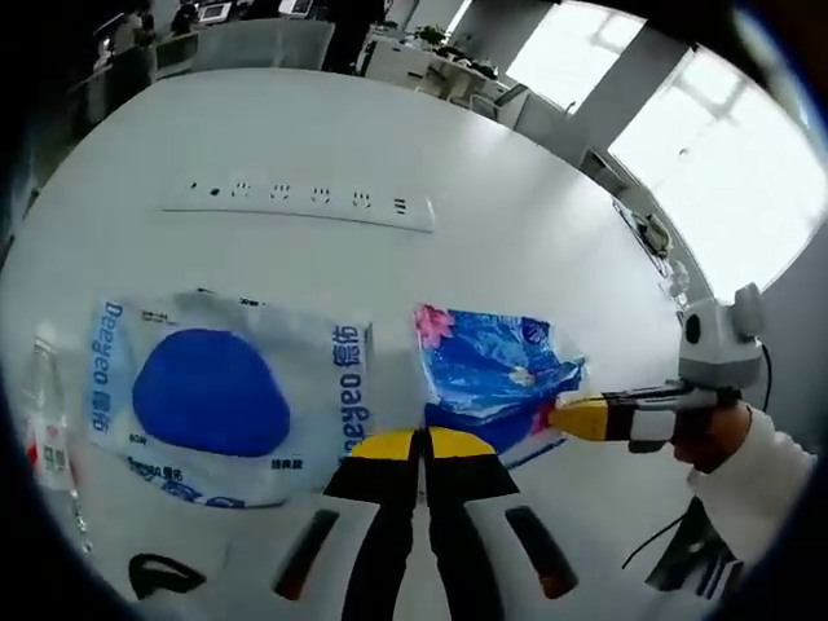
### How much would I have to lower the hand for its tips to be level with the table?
Around 4.9 cm.

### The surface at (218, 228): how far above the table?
Around 0.0 cm.

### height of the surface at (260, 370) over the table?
Around 1.6 cm.

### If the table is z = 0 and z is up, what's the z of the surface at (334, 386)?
Around 1.9 cm.

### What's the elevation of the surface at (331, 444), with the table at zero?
Around 1.5 cm.

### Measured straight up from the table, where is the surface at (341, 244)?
Around 0.0 cm.

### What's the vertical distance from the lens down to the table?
Around 17.2 cm.

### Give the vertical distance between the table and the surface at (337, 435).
Around 1.6 cm.

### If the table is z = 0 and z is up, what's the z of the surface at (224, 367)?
Around 1.6 cm.

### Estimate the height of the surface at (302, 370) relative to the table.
Around 1.7 cm.

